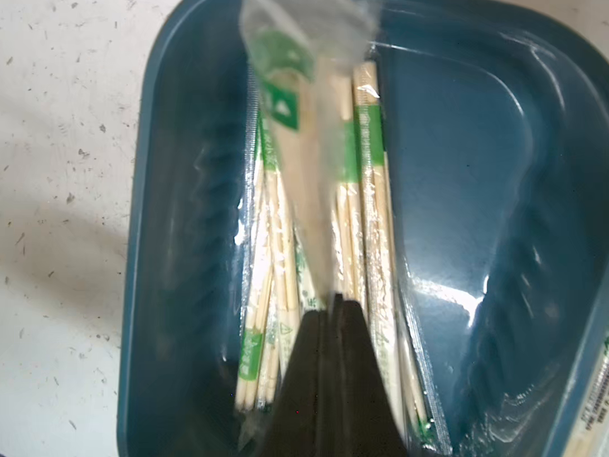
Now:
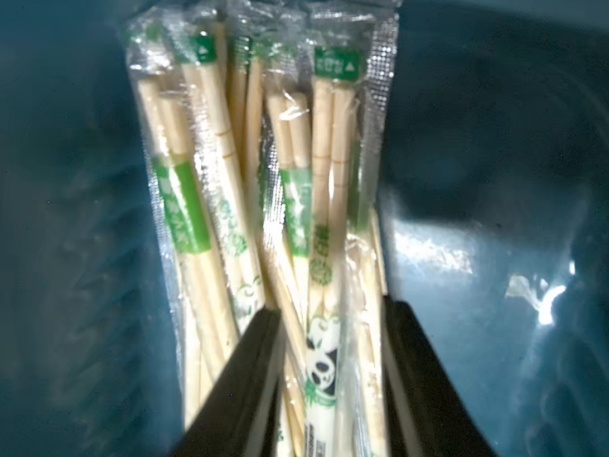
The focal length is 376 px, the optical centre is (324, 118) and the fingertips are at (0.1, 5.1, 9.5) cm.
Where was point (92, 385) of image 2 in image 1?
[190, 275]
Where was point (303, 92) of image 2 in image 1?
[349, 73]
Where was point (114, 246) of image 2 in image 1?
[210, 177]
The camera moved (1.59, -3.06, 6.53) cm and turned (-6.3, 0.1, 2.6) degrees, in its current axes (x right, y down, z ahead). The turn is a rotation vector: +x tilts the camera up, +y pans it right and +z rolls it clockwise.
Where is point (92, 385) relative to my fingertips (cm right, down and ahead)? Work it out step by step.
In image 1: (190, 275)
Lens distortion: small
With the camera's turn undone = (190, 275) rotated by (6.3, -0.1, -2.6) degrees = (201, 234)
Disparity in y = 234 − 385 = -151 px
Pixels from centre = 234 − 118 = 116 px
Depth = (focal length × move down − pixels from centre × move ahead) / disparity = (376 × (-3.06) − 116 × 6.53) / (-151) = (-1150.56 − 757.48) / (-151) = -1908.04 / (-151) = 12.6 cm
Right of the camera ≈ -7.8 cm
Down from the camera ≈ 8.4 cm
Offset = (right, down, depth) − fingertips = (-7.8, 8.4, 12.6) − (0.1, 5.1, 9.5) = (-7.9, 3.3, 3.1) cm
If I closed now, would that point be between the fingertips? no
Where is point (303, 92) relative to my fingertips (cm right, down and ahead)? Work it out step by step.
In image 1: (349, 73)
Lens distortion: small
With the camera's turn undone = (349, 73) rotated by (6.3, -0.1, -2.6) degrees = (346, 29)
Disparity in y = 29 − 92 = -63 px
Pixels from centre = 29 − 118 = -89 px
Depth = (focal length × move down − pixels from centre × move ahead) / disparity = (376 × (-3.06) − (-89) × 6.53) / (-63) = (-1150.56 − (-581.17)) / (-63) = -569.39 / (-63) = 9.0 cm
Right of the camera = (x − centre x) × depth / focal length = (303 − 324) × 9.0 / 376 = -0.5 cm
Down from the camera = (y − centre y) × depth / focal length = (92 − 118) × 9.0 / 376 = -0.6 cm
Offset = (right, down, depth) − fingertips = (-0.5, -0.6, 9.0) − (0.1, 5.1, 9.5) = (-0.6, -5.7, -0.5) cm
If I closed now, would that point be between the fingertips? no
